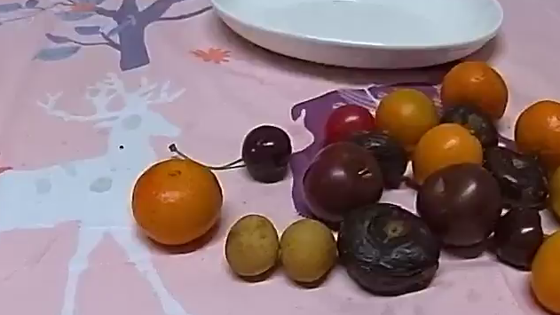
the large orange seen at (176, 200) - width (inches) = 1.7
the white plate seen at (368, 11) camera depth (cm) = 48.4
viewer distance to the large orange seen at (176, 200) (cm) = 24.6
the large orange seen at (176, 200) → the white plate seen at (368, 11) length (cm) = 32.7
